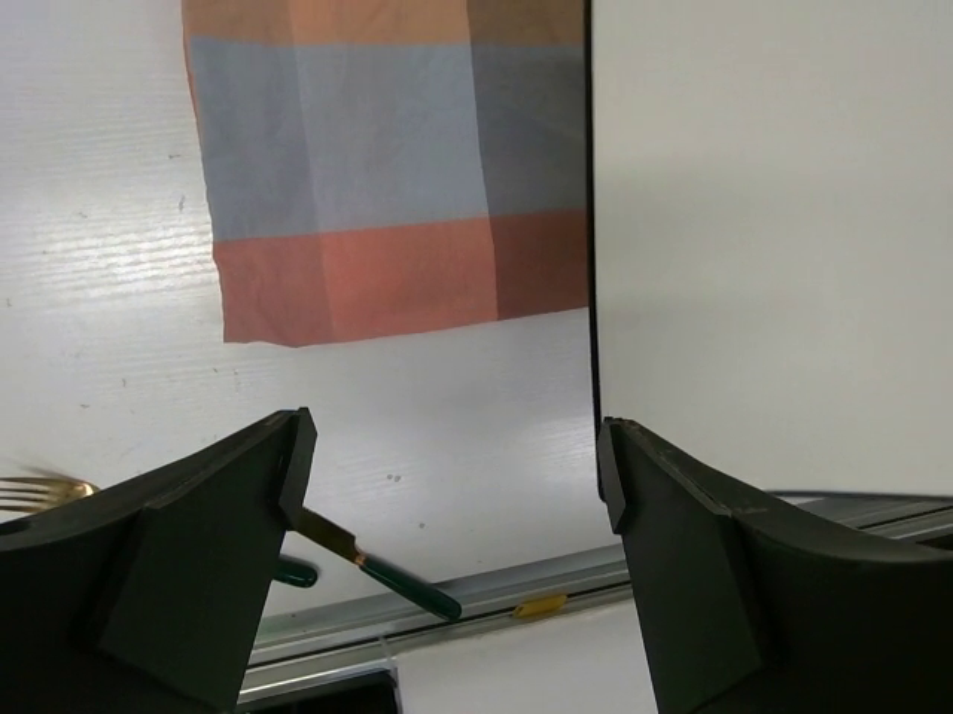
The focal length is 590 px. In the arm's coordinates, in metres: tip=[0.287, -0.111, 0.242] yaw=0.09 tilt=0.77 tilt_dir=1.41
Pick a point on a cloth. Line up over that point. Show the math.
Cloth: at (373, 164)
Going straight down, the gripper lands at: (386, 339)
Error right in the picture ≈ -0.007 m
Error up in the picture ≈ 0.104 m
Picture right, in the arm's axes = (cos(yaw), sin(yaw)) = (cos(0.09), sin(0.09)) = (0.996, 0.090)
Picture up, in the arm's axes = (-sin(yaw), cos(yaw)) = (-0.090, 0.996)
Move = error right × picture right + error up × picture up = -0.007 × (0.996, 0.090) + 0.104 × (-0.090, 0.996) = (-0.016, 0.103) m
Target = tip + move = (0.287, -0.111) + (-0.016, 0.103) = (0.271, -0.008) m
Length of the move = √((-0.016)² + 0.103²) = 0.104 m
Lined up already (within 0.02 m)? 0.104 ≥ 0.02, so no
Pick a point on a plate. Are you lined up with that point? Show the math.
Plate: at (775, 238)
Going straight down, the gripper lands at: (386, 339)
Error right in the picture ≈ 0.126 m
Error up in the picture ≈ 0.053 m
Picture right, in the arm's axes = (cos(yaw), sin(yaw)) = (cos(0.09), sin(0.09)) = (0.996, 0.090)
Picture up, in the arm's axes = (-sin(yaw), cos(yaw)) = (-0.090, 0.996)
Move = error right × picture right + error up × picture up = 0.126 × (0.996, 0.090) + 0.053 × (-0.090, 0.996) = (0.121, 0.064) m
Target = tip + move = (0.287, -0.111) + (0.121, 0.064) = (0.408, -0.047) m
Length of the move = √(0.121² + 0.064²) = 0.137 m
Lined up (within 0.02 m)? 0.137 ≥ 0.02, so no
